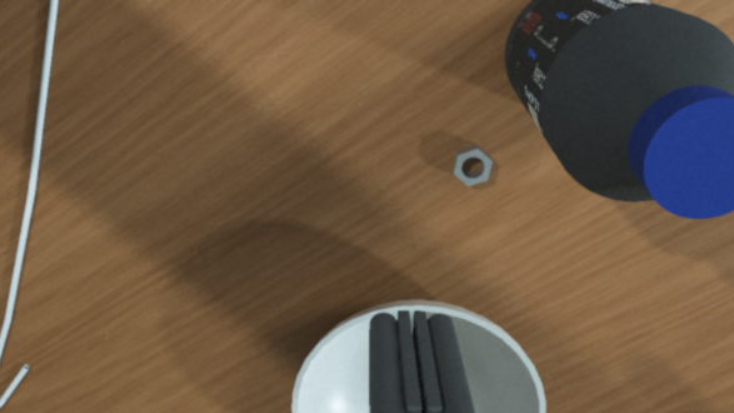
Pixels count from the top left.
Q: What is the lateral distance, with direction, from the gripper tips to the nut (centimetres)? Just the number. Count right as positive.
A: 4.3
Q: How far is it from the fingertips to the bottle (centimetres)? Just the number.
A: 9.3
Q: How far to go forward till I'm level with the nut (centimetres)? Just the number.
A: 19.1
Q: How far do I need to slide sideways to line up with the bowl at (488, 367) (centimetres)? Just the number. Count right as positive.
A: 5.7
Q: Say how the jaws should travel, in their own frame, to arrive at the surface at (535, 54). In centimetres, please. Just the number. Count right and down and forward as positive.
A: (5.1, -3.7, 12.8)
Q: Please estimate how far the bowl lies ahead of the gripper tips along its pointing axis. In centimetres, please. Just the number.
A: 19.3
